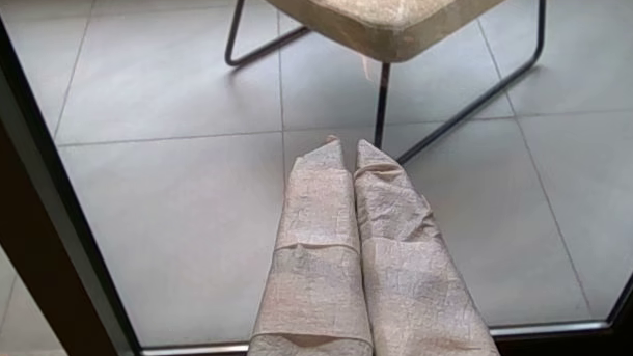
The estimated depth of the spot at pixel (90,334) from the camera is 105.1 centimeters.
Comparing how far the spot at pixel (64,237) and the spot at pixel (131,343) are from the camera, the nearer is the spot at pixel (64,237).
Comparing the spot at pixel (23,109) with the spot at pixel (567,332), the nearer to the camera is the spot at pixel (23,109).
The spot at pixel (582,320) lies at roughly 122.6 centimeters from the camera.
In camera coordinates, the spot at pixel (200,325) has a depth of 122.9 centimeters.
